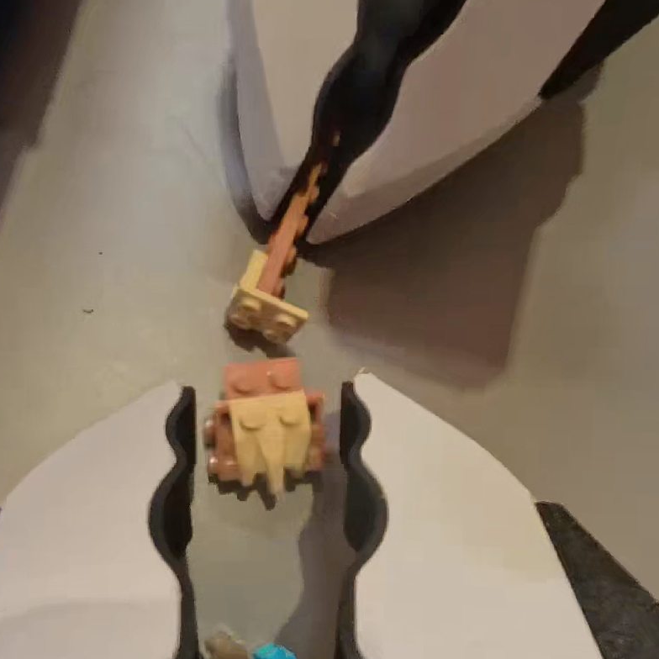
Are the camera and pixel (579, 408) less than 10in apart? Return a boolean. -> True
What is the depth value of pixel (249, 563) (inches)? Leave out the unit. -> 5.6
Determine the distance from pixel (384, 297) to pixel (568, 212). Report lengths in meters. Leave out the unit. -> 0.058
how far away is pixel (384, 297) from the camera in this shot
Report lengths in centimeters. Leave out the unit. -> 17.2
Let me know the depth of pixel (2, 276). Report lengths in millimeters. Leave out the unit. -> 150
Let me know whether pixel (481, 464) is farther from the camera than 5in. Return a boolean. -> False
